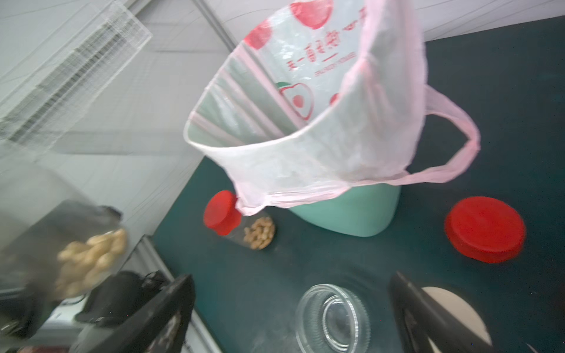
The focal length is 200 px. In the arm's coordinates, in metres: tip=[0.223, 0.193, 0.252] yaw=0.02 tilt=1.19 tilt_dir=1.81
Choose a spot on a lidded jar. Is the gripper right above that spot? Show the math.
Lidded jar: pixel (241, 226)
Where the gripper would land: (380, 321)
Gap right in the picture ≈ -0.182 m
Gap up in the picture ≈ 0.128 m
Picture right, in the arm's axes = (cos(yaw), sin(yaw)) = (cos(0.02), sin(0.02)) = (1.000, 0.020)
Picture up, in the arm's axes = (-sin(yaw), cos(yaw)) = (-0.020, 1.000)
Move = gap right × picture right + gap up × picture up = -0.182 × (1.000, 0.020) + 0.128 × (-0.020, 1.000) = (-0.185, 0.124) m
Target = tip + move = (0.223, 0.193) + (-0.185, 0.124) = (0.038, 0.317) m
Distance to move = √((-0.185)² + 0.124²) = 0.223 m
Lined up (within 0.02 m)? 0.223 ≥ 0.02, so no
